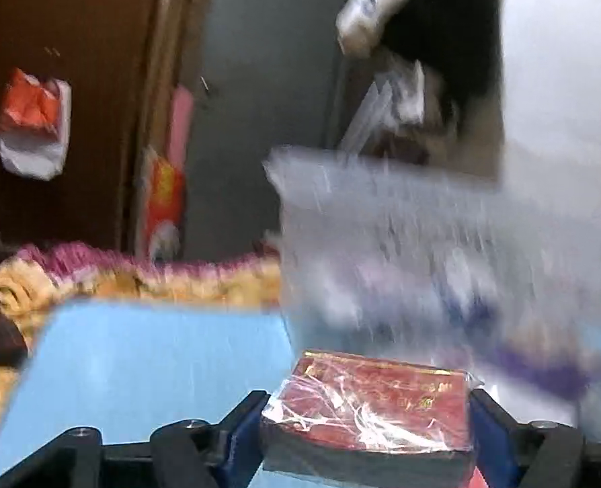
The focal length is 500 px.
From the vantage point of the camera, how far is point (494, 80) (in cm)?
134.0

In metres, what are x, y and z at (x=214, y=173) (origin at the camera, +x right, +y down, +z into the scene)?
(-0.470, -0.384, 2.667)

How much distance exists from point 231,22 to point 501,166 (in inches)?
70.12

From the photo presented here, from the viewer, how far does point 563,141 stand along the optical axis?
1.08 meters

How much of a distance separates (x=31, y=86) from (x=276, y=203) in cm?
147.8

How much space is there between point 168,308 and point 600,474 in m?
0.36

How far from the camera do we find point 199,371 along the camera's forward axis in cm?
31.0

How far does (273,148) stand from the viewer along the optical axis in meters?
2.74

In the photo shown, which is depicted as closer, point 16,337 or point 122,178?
point 16,337

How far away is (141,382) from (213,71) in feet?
8.16

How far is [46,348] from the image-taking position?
0.30 metres

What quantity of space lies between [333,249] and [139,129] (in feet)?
7.82

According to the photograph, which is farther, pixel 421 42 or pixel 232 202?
pixel 232 202

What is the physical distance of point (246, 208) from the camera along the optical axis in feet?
9.06

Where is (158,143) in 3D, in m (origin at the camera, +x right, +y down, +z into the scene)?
(-0.761, -0.539, 2.570)

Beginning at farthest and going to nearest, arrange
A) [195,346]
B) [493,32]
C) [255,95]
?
[255,95] → [493,32] → [195,346]

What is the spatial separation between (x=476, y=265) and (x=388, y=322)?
6.9 cm

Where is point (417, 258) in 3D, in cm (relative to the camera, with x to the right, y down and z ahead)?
(7.3, 0.9, 30.6)

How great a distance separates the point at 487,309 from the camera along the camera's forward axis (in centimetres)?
32.8

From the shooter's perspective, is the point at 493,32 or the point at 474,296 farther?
the point at 493,32

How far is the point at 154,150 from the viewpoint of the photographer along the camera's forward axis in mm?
2496

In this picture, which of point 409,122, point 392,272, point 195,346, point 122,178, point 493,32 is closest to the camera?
point 392,272

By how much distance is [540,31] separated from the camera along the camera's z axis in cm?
115.6
